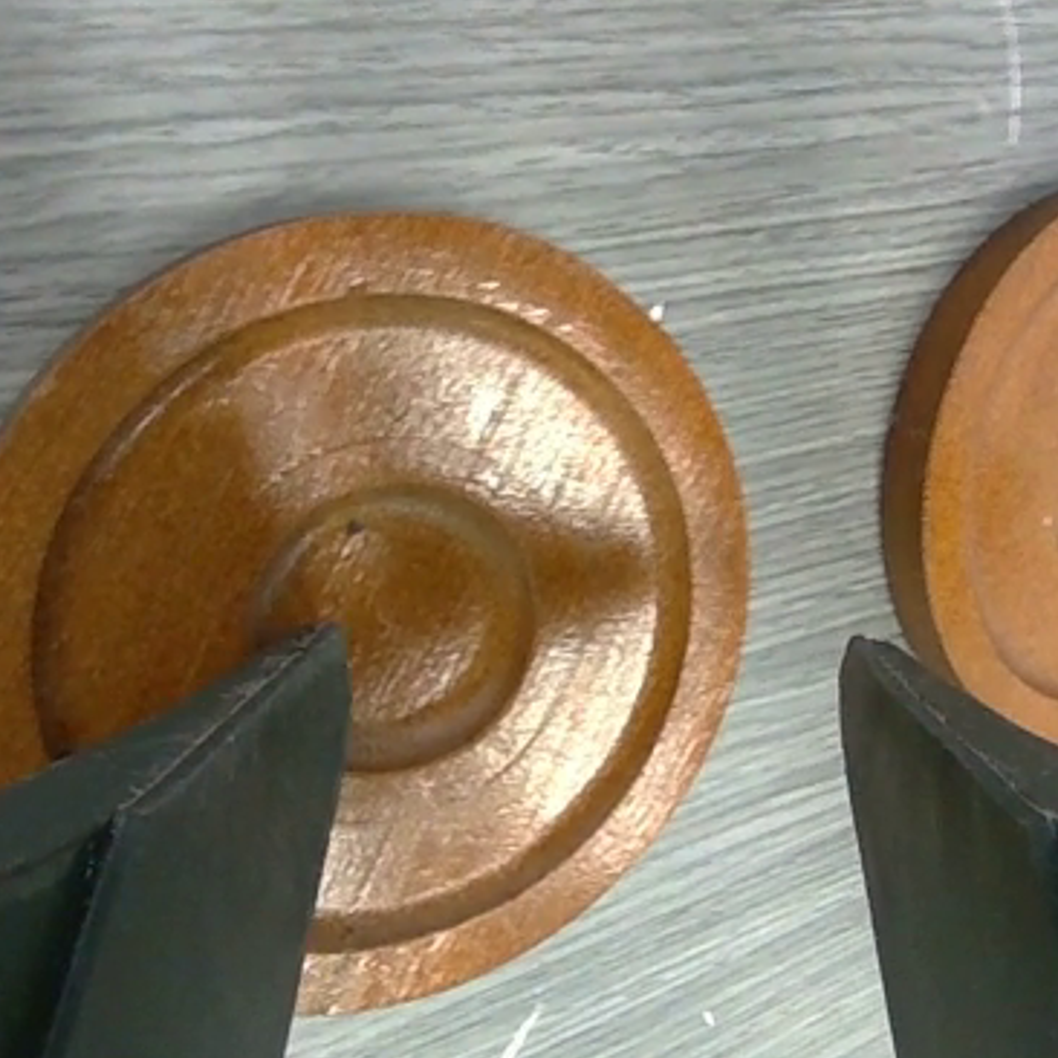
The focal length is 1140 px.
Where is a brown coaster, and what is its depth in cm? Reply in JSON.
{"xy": [406, 429], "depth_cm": 14.8}
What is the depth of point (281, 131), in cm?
14.0
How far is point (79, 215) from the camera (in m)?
0.131
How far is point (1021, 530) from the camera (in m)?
0.207
